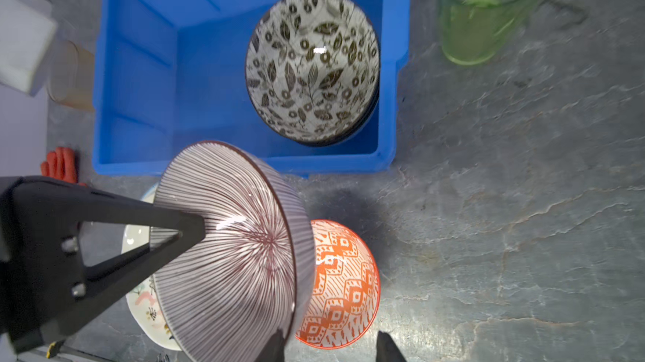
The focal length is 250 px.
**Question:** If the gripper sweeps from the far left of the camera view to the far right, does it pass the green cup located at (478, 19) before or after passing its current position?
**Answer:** after

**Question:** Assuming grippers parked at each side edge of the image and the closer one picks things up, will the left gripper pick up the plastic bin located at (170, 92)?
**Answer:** yes

